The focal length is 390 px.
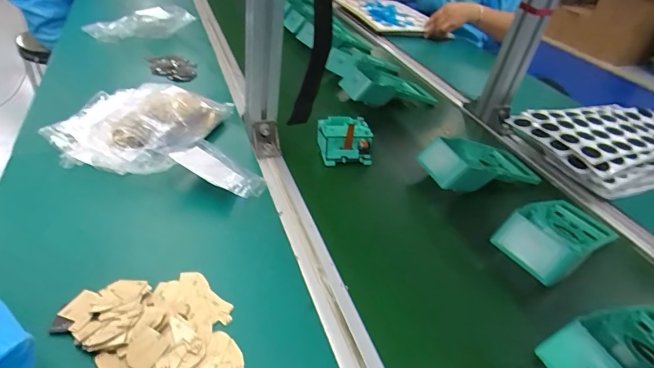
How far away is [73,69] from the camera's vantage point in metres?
1.304

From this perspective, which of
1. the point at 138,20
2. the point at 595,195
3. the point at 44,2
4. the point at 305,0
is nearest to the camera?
the point at 595,195

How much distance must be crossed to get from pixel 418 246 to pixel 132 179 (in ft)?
1.332

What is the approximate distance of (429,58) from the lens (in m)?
1.029

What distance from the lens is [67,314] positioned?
0.333 metres

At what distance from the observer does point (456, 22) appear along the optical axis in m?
1.107

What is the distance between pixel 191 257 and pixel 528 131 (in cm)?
53.7

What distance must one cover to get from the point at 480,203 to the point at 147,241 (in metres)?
0.439

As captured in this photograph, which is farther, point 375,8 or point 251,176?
point 375,8

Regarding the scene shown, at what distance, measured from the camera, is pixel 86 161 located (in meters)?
0.468

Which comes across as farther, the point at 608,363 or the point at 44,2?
the point at 44,2

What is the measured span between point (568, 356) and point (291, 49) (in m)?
0.788

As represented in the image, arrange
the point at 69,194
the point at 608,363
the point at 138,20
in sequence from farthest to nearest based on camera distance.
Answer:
the point at 138,20 > the point at 69,194 > the point at 608,363

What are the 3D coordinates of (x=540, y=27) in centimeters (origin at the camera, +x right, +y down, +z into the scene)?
(36.5, -26.7, 66.2)

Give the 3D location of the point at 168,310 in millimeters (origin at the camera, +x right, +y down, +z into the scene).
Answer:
(-139, 111, 340)

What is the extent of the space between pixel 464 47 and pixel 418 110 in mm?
574

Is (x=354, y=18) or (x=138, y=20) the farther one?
(x=354, y=18)

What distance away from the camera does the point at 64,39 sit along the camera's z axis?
1.284 m

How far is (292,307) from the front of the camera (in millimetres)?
387

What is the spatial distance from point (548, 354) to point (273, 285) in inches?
10.37

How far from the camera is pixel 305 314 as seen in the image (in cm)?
37.6

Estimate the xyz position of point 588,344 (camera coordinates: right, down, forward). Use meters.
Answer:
(0.218, 0.133, 0.322)

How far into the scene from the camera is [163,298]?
34.9 centimetres
